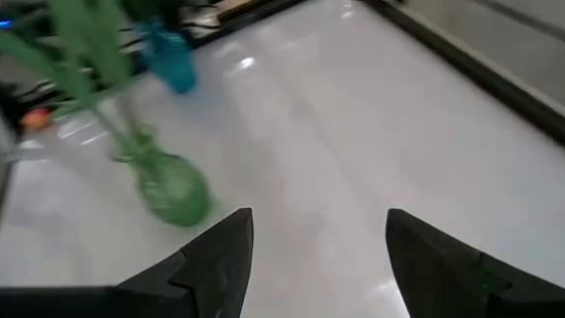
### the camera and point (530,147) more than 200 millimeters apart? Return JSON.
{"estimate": true}

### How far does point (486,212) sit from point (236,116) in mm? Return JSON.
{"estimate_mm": 373}

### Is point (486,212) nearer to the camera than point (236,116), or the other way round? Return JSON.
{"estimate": "point (486,212)"}

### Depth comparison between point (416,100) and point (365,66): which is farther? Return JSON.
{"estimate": "point (365,66)"}

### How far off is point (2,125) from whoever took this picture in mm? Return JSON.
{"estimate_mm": 624}

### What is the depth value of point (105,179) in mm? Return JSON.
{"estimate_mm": 520}

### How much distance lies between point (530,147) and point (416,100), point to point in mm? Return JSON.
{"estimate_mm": 150}

